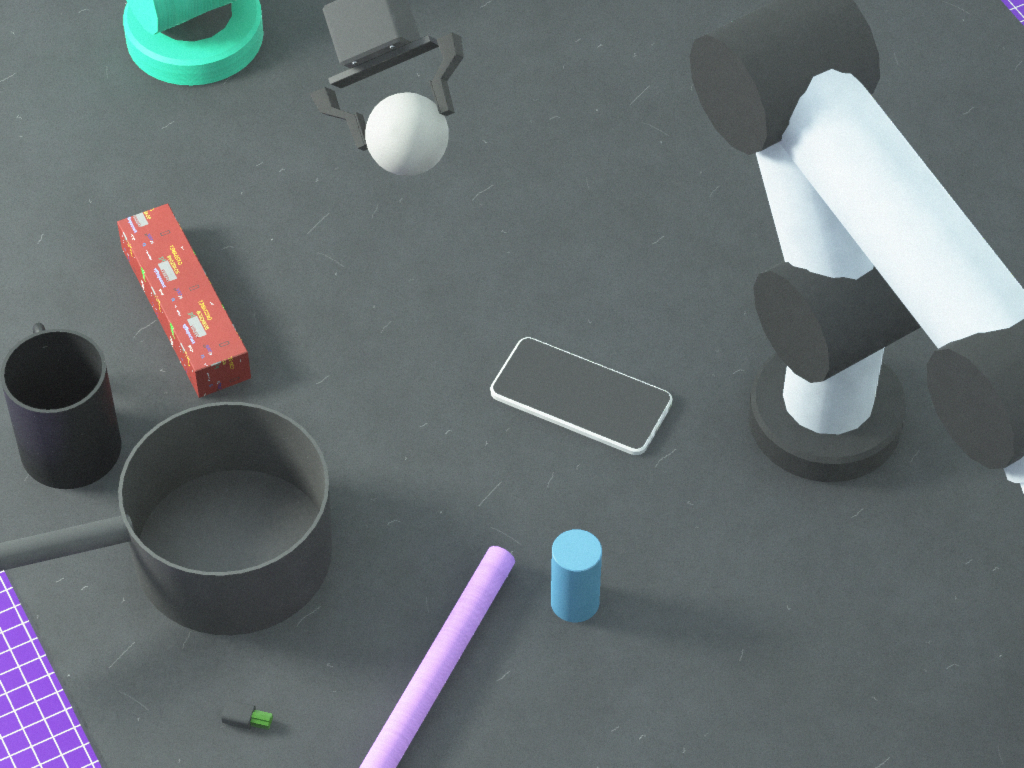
(1) Camera-to-phone located at (581,396) range? Reply in plain English.
Solution: It's roughly 2.33 m from the lens.
(2) distance from camera to the surface at (504,558)? Reply in plain English.
Solution: 2.22 m from the camera.
(3) Does the box located at (184,300) sit beyond the 4 m mark from the camera? (yes/no)
Solution: no
(4) Compute the norm of the vector from the box located at (184,300) to the cylinder located at (576,575). Reply in plain English.
Solution: My estimate is 0.46 m.
